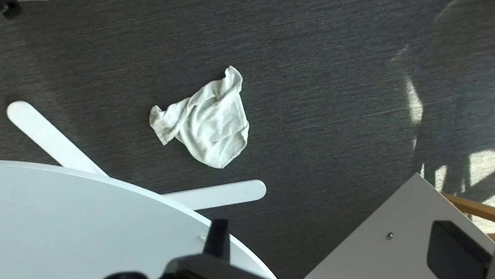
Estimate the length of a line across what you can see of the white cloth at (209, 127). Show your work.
True span ≈ 26.1 cm
Edges: (193, 96), (228, 163)
Apparent span = √((228 − 193)² + (163 − 96)²) = 76 px
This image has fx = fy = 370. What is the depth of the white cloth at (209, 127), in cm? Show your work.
Distance = focal length × true span ÷ apparent span = 370 × 26.1 ÷ 76 = 127.1 cm
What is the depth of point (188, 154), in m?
1.331
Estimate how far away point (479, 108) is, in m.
1.382
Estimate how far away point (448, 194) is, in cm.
153.3
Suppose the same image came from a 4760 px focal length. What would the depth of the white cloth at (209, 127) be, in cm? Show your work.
Distance = focal length × true span ÷ apparent span = 4760 × 26.1 ÷ 76 = 1634.7 cm
